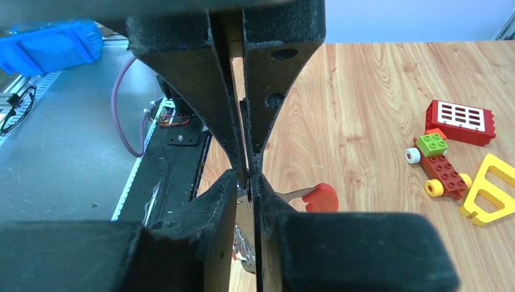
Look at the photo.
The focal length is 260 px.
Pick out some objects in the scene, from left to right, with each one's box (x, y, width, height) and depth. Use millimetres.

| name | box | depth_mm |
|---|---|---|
| blue plastic bin | [0, 20, 102, 57] | 681 |
| toy brick car | [404, 133, 68, 67] | 422 |
| red toy brick | [420, 155, 48, 46] | 422 |
| red toy brick | [425, 100, 71, 46] | 458 |
| yellow plastic toy part | [425, 179, 19, 18] | 408 |
| yellow plastic toy part | [460, 153, 55, 73] | 394 |

